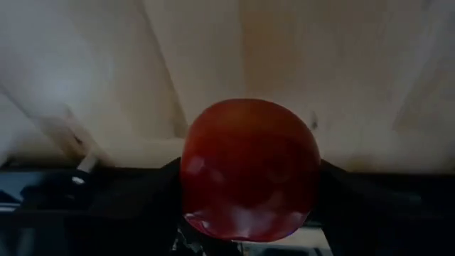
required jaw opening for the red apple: 0.051m
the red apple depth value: 0.076m
